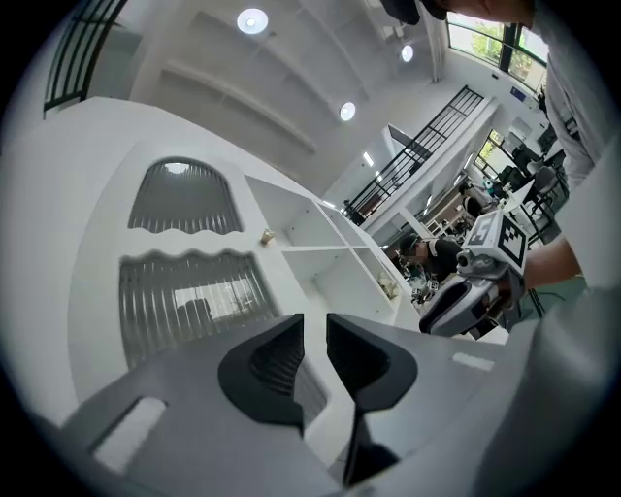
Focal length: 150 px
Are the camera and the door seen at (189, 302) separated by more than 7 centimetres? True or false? true
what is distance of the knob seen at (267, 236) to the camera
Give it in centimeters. 24.6 centimetres
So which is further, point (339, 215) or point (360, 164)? point (360, 164)
